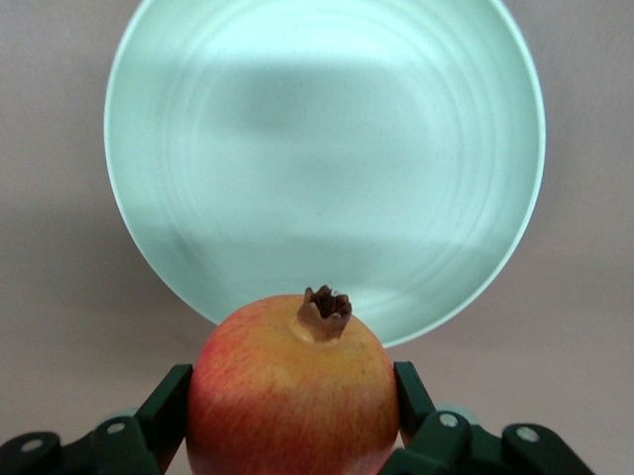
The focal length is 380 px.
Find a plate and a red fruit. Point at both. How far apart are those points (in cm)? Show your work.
Plate: pixel (349, 145), depth ≈ 21.2 cm
Red fruit: pixel (293, 385), depth ≈ 11.4 cm
Difference in the image plane ≈ 9.8 cm
Depth difference = 21.2 − 11.4 = 9.8 cm
Total distance = √(difference in the image plane² + depth difference²) = √(9.8² + 9.8²) = 13.9 cm
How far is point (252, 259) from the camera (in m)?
0.245
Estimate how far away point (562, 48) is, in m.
0.185
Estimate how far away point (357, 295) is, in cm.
24.4
